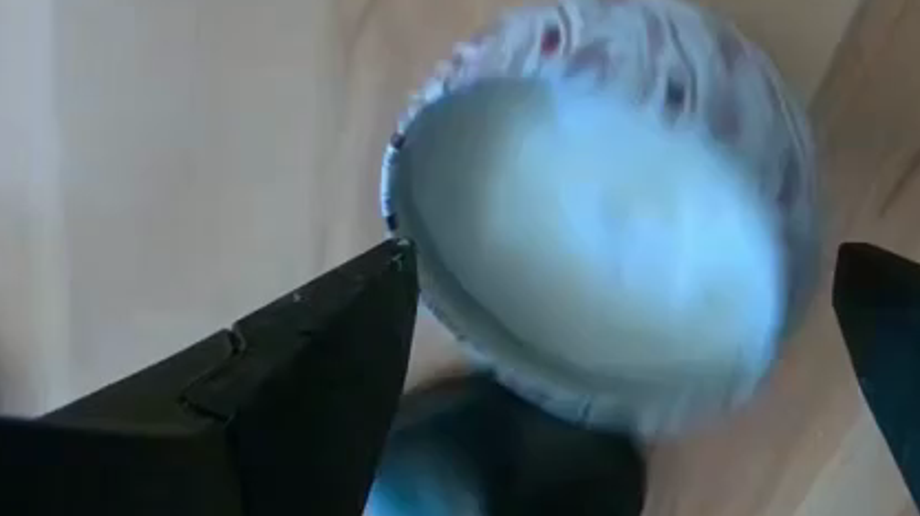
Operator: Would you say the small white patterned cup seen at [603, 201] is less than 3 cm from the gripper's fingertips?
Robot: yes
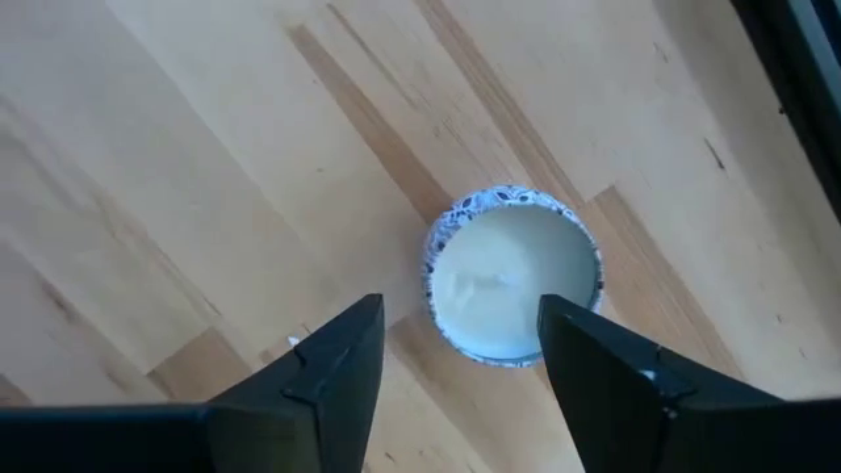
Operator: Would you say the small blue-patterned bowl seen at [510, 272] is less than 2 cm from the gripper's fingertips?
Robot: no
